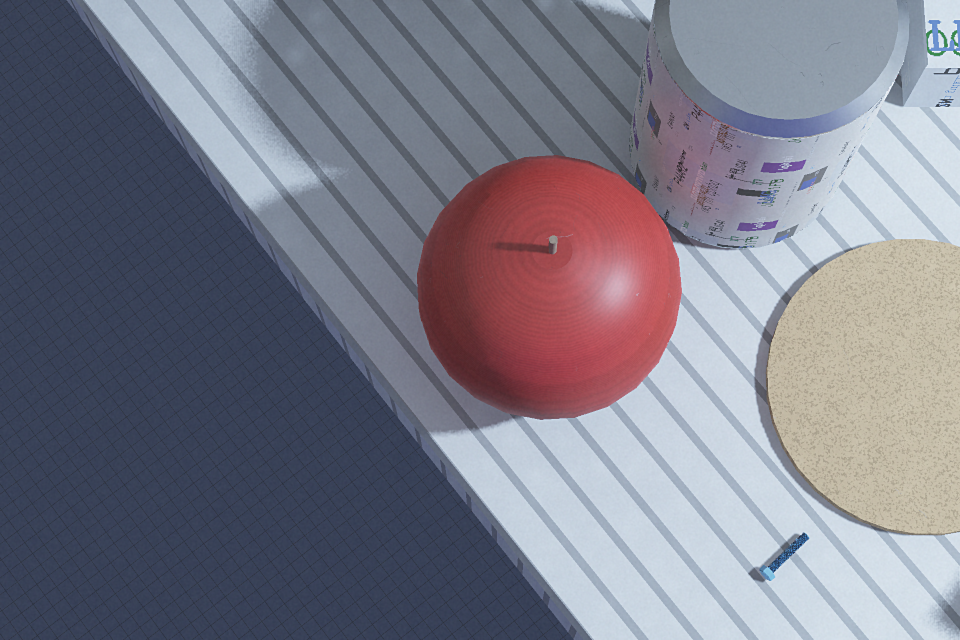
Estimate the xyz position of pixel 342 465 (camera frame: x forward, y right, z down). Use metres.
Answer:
(1.410, -0.108, 0.115)

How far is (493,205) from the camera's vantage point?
21.33 inches

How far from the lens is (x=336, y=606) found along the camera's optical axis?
138.0 centimetres

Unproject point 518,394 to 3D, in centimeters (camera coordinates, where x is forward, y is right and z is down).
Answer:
(54.5, 1.2, 2.3)

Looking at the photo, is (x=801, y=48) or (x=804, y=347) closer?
(x=801, y=48)

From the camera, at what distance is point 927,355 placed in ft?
1.960

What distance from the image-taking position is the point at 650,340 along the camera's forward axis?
54.5 centimetres

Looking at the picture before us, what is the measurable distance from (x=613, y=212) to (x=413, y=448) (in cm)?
88.8

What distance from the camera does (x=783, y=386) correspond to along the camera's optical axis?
1.952 feet

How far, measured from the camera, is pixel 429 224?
61.6 cm

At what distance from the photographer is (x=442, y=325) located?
0.547 meters

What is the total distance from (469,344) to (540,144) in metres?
0.110

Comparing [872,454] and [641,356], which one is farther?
[872,454]

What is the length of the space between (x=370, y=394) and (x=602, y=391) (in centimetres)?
88.8

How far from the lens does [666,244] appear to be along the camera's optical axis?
552mm

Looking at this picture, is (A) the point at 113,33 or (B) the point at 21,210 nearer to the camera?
(A) the point at 113,33

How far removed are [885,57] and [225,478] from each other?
3.185 feet
